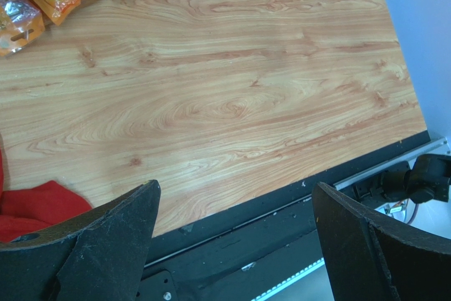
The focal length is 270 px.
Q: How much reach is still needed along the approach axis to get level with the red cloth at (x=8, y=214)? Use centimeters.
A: It's 6.6 centimeters.
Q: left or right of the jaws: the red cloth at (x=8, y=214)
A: Left for the red cloth at (x=8, y=214).
